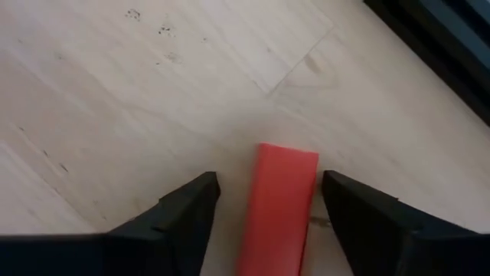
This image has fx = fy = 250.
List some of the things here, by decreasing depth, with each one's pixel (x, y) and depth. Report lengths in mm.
- black plastic part: [452, 37], 103 mm
- red rectangular block: [282, 186], 93 mm

